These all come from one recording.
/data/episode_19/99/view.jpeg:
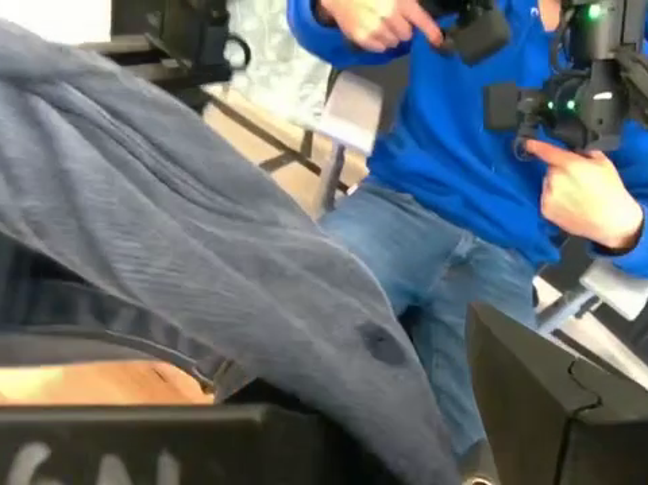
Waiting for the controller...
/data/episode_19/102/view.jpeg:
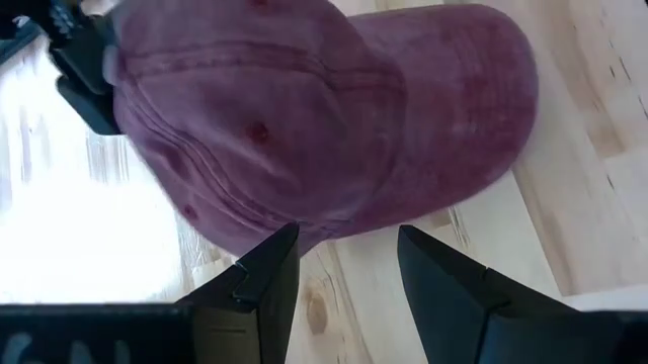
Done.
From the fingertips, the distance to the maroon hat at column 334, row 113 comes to 6.7 centimeters.
